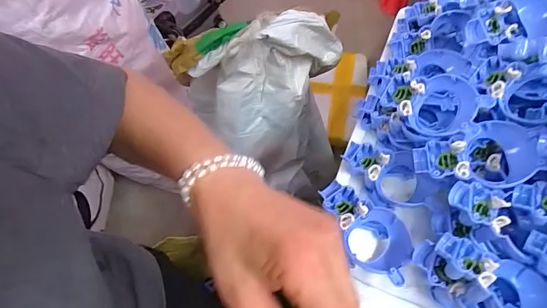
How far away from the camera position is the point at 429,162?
0.328 metres

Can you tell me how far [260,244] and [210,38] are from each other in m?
0.406

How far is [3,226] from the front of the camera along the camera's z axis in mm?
196

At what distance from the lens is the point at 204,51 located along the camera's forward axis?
54.4 centimetres

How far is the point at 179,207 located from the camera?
1.112 m

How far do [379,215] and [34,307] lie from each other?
0.272 metres

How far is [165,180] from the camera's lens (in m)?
1.044

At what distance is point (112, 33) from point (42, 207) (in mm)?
502

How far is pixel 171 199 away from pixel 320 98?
0.616m

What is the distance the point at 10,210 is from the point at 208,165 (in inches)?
4.41

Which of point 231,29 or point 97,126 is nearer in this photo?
point 97,126

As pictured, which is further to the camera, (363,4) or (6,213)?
(363,4)

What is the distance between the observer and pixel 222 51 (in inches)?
20.74

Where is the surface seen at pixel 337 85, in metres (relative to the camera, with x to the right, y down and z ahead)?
(0.232, -0.248, 1.306)

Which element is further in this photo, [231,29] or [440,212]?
[231,29]

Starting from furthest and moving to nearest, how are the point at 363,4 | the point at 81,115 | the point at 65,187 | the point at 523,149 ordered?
the point at 363,4 > the point at 523,149 > the point at 81,115 > the point at 65,187

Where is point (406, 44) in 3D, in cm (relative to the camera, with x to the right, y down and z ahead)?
(15.9, -13.1, 43.0)

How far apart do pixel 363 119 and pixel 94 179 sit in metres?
0.786

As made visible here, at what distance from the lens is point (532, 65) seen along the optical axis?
0.319 metres

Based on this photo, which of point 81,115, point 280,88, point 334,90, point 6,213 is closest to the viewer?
point 6,213

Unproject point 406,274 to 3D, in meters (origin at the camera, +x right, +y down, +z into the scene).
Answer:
(0.121, 0.110, 0.328)

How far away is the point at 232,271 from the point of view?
0.673 feet

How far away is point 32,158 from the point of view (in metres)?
0.218
